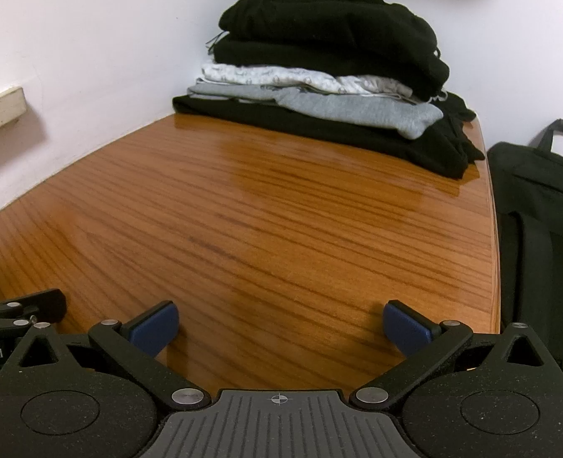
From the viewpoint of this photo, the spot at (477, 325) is one hundred forty-seven millimetres away.
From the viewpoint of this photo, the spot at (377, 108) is three hundred twenty-five millimetres away.
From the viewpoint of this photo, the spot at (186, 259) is one hundred eighty-eight millimetres away.
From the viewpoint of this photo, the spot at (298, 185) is two hundred fifty-nine millimetres away.
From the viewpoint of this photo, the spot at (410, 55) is two hundred seventy-five millimetres away.
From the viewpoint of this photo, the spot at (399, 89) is three hundred thirty-seven millimetres away.
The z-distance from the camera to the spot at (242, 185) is two hundred fifty-eight millimetres.
